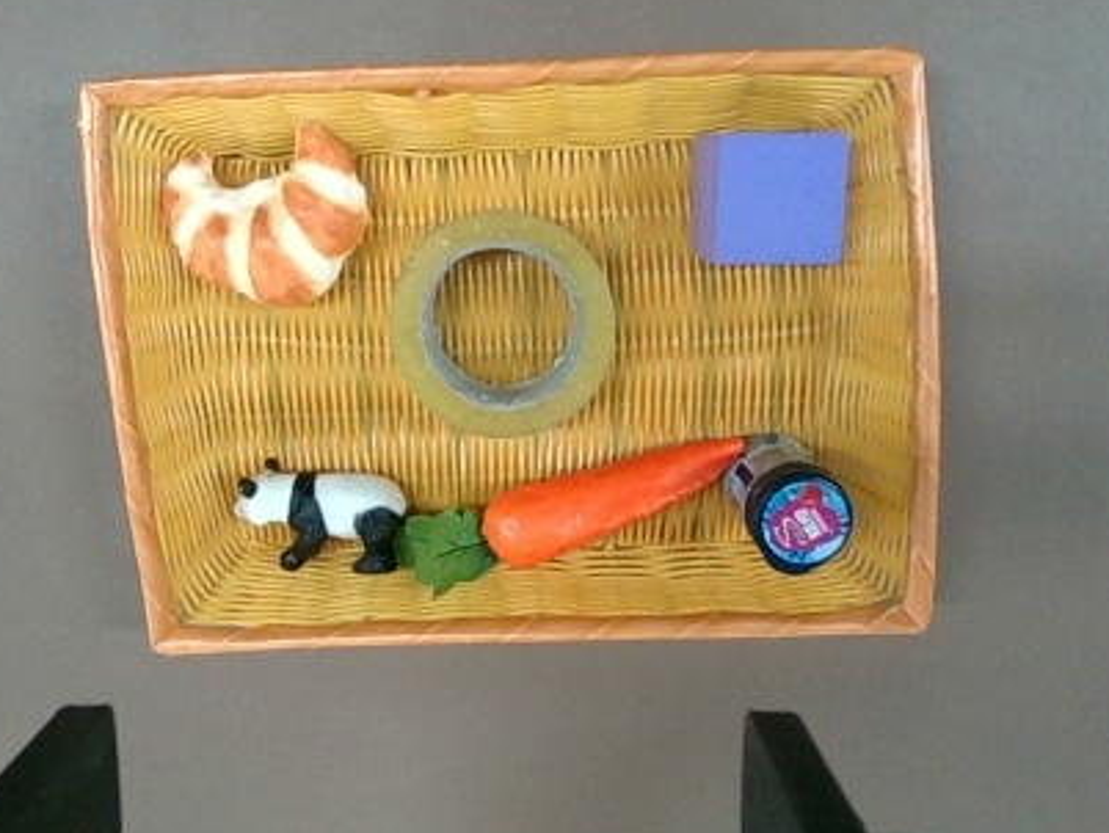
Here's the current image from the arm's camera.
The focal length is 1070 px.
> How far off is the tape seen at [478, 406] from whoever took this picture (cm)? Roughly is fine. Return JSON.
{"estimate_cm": 53}
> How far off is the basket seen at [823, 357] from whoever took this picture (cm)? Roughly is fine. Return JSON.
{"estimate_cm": 56}
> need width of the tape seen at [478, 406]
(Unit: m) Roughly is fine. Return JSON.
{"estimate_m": 0.11}
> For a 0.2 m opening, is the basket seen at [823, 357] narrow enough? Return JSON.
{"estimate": false}
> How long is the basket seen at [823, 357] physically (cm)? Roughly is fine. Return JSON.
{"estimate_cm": 40}
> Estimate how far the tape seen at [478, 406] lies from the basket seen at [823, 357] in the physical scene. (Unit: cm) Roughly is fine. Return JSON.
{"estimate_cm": 19}
